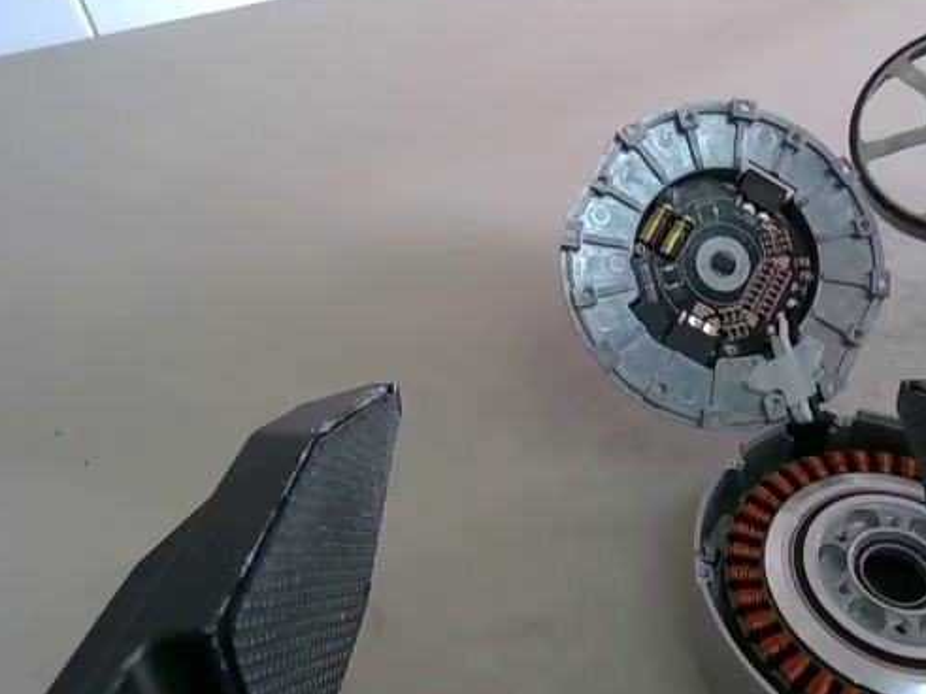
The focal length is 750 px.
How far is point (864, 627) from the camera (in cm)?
16.1
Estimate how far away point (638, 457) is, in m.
0.218
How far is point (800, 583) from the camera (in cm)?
16.9
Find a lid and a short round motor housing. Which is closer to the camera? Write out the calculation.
Lid: pixel (725, 274), depth ~ 20.6 cm
Short round motor housing: pixel (838, 651), depth ~ 15.7 cm
Compare the depths: 15.7 < 20.6
Answer: short round motor housing
